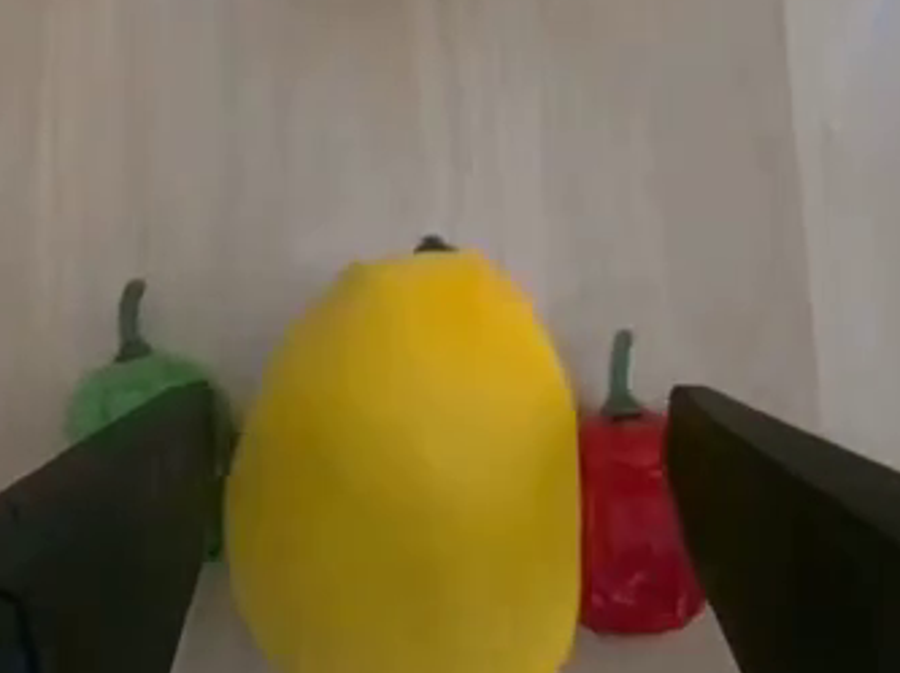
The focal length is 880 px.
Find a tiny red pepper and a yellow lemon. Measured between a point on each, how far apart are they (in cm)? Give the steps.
Tiny red pepper: pixel (636, 512), depth ≈ 12.3 cm
Yellow lemon: pixel (404, 493), depth ≈ 9.7 cm
Gap in the image plane ≈ 3.5 cm
Depth gap = 12.3 − 9.7 = 2.6 cm
Straight-line distance = √(gap in the image plane² + depth gap²) = √(3.5² + 2.6²) = 4.4 cm
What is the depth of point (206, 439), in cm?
10.0
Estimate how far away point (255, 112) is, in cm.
15.8
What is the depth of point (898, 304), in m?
0.15
